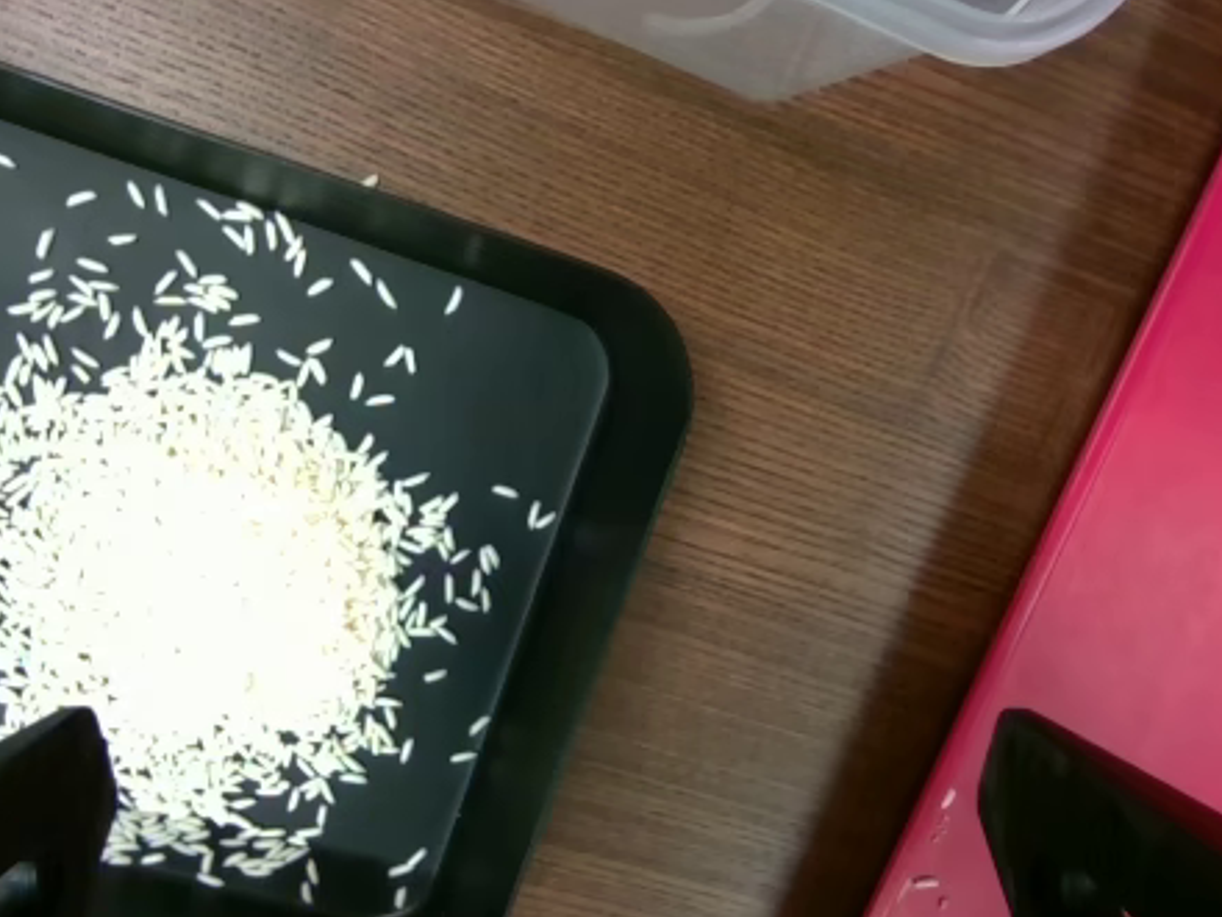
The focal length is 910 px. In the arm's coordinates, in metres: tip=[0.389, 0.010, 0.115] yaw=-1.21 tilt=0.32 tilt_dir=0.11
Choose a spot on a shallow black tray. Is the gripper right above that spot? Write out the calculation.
Shallow black tray: at (617, 437)
Spot straight below the gripper: (508, 501)
Gap right in the picture ≈ 0.025 m
Gap up in the picture ≈ 0.015 m
Picture right, in the arm's axes = (cos(yaw), sin(yaw)) = (cos(-1.21), sin(-1.21)) = (0.353, -0.936)
Picture up, in the arm's axes = (-sin(yaw), cos(yaw)) = (0.936, 0.353)
Move = gap right × picture right + gap up × picture up = 0.025 × (0.353, -0.936) + 0.015 × (0.936, 0.353) = (0.023, -0.018) m
New position = tip + move = (0.389, 0.010) + (0.023, -0.018) = (0.412, -0.008) m
Distance to move = √(0.023² + (-0.018)²) = 0.029 m
Lined up (within 0.02 m)? 0.029 ≥ 0.02, so no
